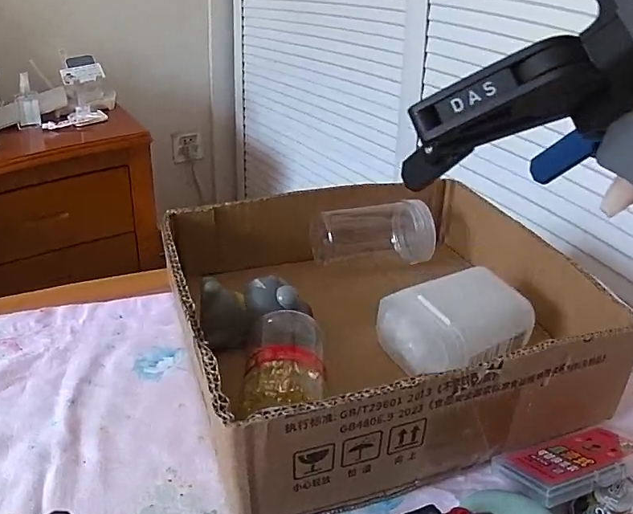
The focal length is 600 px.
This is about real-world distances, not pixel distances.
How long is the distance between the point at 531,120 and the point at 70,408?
1.021ft

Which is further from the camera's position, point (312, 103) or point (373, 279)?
point (312, 103)

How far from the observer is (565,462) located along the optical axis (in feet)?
0.95

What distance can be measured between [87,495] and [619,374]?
31.6cm

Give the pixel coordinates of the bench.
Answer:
(87, 416)

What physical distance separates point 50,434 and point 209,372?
138 millimetres

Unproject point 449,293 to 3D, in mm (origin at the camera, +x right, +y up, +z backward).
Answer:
(83, -21, -370)

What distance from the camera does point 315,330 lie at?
333 millimetres

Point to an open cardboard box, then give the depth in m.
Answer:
(441, 416), 0.280 m

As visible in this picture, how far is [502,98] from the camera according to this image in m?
0.23

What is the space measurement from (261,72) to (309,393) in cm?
125.8

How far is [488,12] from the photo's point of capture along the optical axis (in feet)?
2.35

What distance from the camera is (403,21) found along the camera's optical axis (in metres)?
0.90

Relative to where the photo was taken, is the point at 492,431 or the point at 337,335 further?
the point at 337,335

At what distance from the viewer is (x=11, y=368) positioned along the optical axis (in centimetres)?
37.9

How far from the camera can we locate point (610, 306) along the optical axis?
0.34 m

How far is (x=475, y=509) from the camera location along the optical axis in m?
0.27

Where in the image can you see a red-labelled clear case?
[577,468]

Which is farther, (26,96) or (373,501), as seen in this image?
(26,96)

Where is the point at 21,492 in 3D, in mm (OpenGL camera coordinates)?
(-164, -126, -285)
